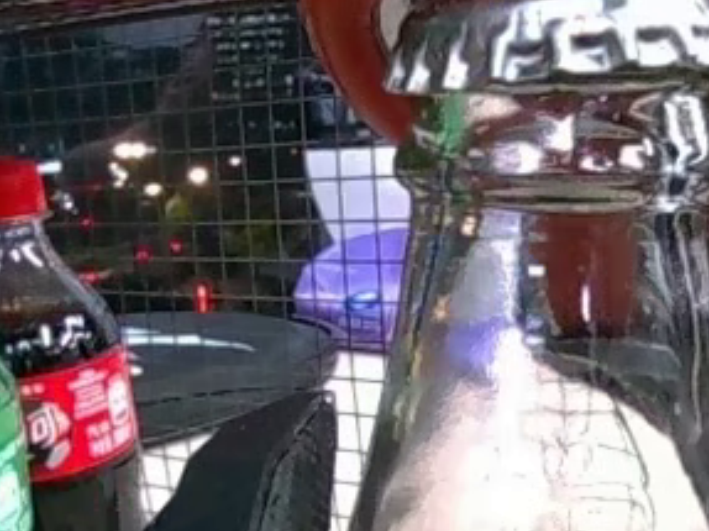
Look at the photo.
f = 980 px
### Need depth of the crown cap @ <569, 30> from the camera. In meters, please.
0.079

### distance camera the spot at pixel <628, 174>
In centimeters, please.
8.2

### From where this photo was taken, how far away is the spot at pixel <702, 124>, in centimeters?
8.2

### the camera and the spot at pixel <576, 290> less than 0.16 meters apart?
Yes

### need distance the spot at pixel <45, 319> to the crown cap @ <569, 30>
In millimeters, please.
245

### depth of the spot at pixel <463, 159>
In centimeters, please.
8.6

